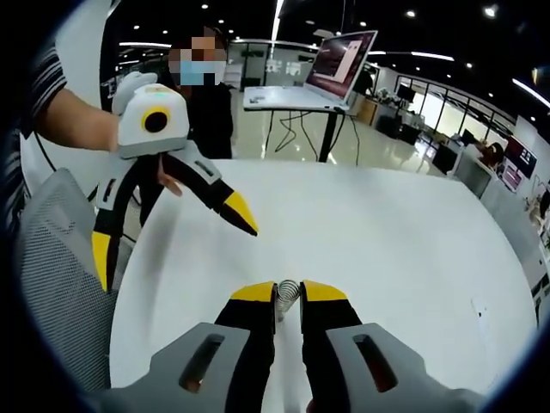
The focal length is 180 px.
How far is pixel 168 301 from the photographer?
16.3 centimetres

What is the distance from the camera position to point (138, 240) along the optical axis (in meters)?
0.22

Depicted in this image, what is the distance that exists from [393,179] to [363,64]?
33.1cm

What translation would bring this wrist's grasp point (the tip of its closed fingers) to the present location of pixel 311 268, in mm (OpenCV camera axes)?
(35, 22, 103)

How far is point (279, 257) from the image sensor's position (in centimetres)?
23.7

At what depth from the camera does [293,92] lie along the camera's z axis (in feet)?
1.62

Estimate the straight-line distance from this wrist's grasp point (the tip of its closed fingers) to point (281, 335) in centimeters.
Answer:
8.3

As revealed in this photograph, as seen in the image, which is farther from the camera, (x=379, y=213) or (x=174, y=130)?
(x=379, y=213)

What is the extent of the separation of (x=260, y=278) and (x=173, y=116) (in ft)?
0.66

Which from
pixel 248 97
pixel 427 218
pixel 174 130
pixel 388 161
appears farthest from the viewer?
pixel 388 161

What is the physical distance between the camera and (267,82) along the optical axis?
4.32m

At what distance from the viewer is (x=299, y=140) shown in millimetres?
2550

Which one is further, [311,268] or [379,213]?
[379,213]

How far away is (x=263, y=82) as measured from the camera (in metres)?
4.32

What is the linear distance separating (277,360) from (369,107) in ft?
17.01

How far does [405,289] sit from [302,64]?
18.407 ft

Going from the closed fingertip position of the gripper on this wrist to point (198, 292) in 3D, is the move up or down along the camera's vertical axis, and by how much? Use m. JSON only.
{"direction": "down", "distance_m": 0.043}

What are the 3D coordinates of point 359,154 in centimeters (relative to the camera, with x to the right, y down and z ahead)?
(118.9, -76.9, 255.0)

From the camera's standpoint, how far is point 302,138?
8.532ft

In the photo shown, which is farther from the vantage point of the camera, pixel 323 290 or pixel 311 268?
pixel 311 268

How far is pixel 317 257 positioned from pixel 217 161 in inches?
13.07

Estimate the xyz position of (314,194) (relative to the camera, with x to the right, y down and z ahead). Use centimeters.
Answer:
(6.5, -2.1, 35.7)

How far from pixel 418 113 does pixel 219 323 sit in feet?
18.85

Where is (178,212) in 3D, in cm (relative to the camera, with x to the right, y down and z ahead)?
(-18.0, 1.3, 27.9)

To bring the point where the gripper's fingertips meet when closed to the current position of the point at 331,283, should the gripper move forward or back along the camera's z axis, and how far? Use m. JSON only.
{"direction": "forward", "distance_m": 0.086}

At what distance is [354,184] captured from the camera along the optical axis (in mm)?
404

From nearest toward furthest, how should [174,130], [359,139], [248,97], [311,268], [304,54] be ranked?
[174,130] → [311,268] → [248,97] → [359,139] → [304,54]
